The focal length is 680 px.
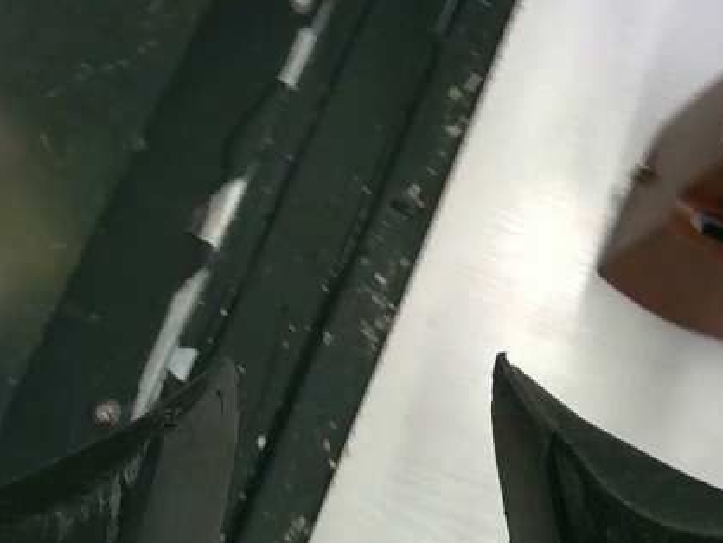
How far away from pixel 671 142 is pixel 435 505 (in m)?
0.208

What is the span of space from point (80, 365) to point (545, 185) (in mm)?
251

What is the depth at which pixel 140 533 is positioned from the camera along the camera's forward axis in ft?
0.295

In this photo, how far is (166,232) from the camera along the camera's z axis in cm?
34.9

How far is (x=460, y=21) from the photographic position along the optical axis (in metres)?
0.390

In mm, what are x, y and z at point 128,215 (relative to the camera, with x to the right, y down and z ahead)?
(-118, -28, 351)

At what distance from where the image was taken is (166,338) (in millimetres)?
336

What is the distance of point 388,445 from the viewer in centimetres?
32.2

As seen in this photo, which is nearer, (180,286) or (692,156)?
(692,156)

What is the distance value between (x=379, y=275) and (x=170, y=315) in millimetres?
107

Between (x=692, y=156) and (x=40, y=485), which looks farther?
(x=692, y=156)

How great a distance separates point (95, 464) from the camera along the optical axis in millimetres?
93

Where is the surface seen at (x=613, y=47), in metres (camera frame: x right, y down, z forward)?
(0.140, -0.125, 0.375)

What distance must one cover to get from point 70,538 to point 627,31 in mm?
390

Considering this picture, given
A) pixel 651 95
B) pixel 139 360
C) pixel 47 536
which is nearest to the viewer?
pixel 47 536

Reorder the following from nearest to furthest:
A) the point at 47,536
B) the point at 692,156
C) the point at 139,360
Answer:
the point at 47,536 < the point at 692,156 < the point at 139,360

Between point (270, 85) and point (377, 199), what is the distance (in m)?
0.084

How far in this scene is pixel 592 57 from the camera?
1.225 feet

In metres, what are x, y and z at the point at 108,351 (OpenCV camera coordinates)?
(-0.123, 0.039, 0.334)

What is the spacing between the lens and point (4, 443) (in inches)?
12.72

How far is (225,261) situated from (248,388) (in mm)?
65

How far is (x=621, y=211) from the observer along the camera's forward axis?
34.6 centimetres

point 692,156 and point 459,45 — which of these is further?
point 459,45
